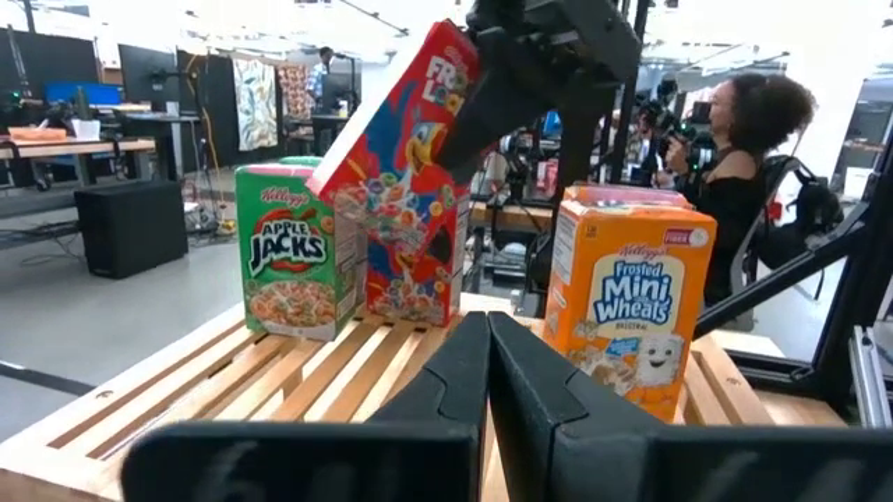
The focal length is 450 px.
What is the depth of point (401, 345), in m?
0.340
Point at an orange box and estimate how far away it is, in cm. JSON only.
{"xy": [634, 239], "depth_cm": 23.5}
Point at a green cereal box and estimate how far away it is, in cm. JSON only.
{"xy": [299, 241], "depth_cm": 31.5}
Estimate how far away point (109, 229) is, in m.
2.799
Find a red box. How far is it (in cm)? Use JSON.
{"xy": [413, 285], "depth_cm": 36.7}
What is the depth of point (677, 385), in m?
0.259
